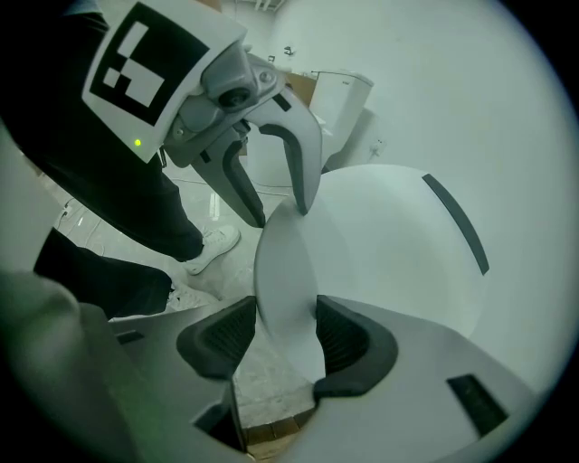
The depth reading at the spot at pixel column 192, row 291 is thirty-nine centimetres.
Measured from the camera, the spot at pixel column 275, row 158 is seventy-four centimetres away.
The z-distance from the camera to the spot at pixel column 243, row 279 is fifty-two centimetres.
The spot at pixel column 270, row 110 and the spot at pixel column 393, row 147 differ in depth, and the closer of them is the spot at pixel column 270, row 110.
